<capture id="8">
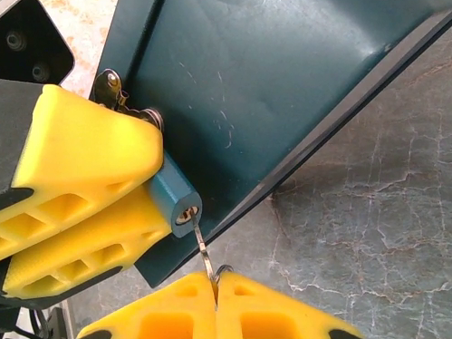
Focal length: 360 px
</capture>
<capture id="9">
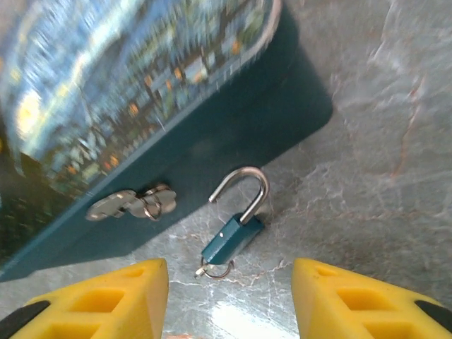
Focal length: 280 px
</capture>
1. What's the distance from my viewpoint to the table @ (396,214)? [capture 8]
From where the picture was taken, the table @ (396,214) is about 0.185 meters away.
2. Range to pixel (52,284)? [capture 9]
The estimated depth of pixel (52,284) from the camera is 0.229 meters.
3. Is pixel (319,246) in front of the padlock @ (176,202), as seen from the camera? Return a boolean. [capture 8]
false
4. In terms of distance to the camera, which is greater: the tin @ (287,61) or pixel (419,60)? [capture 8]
Of the tin @ (287,61) and pixel (419,60), the one sitting further away is pixel (419,60).
